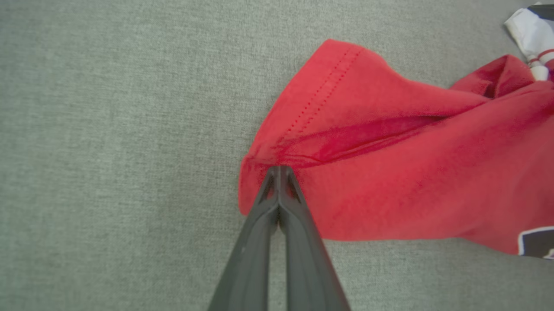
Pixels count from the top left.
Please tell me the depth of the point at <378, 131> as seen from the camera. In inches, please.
4.3 inches from the camera.

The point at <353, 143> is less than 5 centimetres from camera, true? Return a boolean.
False

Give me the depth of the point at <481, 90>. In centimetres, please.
Roughly 12.5 centimetres.

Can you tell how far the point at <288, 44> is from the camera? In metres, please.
Roughly 0.119 metres.

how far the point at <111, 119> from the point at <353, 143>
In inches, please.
Straight line: 4.6 inches.

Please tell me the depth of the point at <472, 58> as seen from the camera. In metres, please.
The camera is 0.145 metres from the point at <472, 58>.

